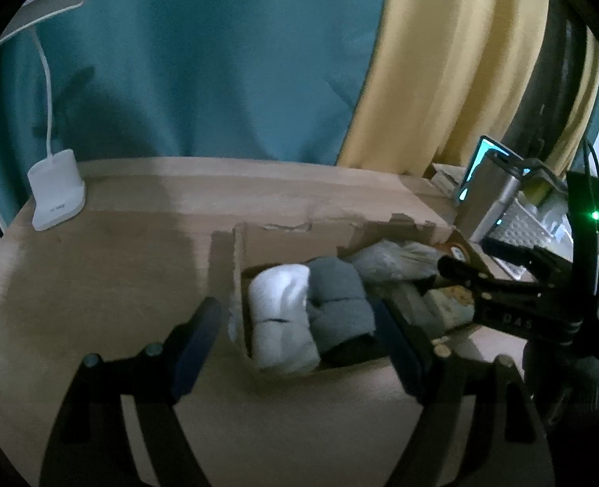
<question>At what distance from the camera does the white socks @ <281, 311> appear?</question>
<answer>0.16 m</answer>
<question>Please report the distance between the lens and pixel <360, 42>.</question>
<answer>0.27 m</answer>
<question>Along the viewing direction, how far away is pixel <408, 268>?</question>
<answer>0.21 m</answer>
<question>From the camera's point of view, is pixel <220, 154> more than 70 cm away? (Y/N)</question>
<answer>N</answer>
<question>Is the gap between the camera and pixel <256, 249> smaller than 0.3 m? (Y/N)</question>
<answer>Y</answer>
